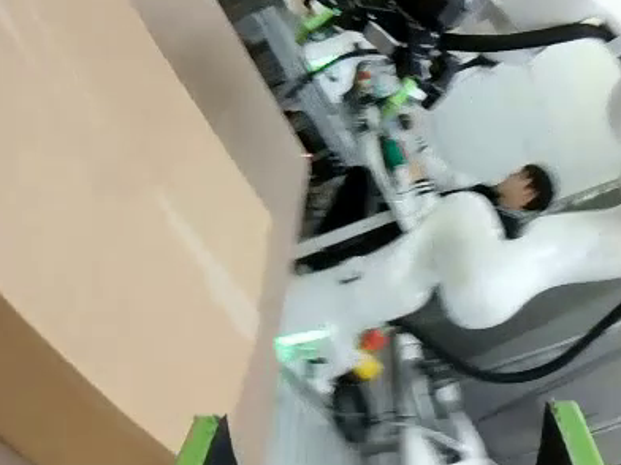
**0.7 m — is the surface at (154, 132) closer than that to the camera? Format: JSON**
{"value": true}

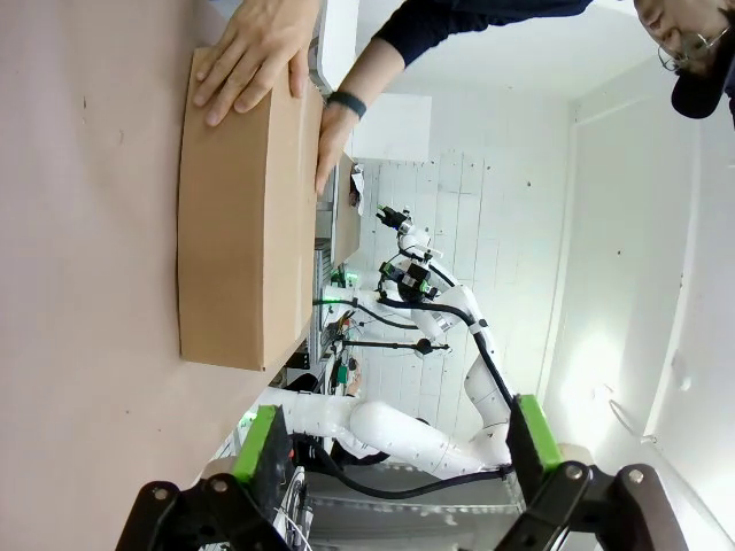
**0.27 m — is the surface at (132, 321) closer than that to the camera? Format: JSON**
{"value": false}

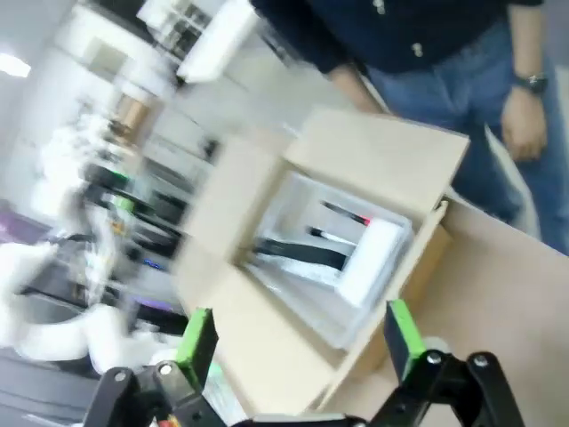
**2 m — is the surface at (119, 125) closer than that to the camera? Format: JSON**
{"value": false}

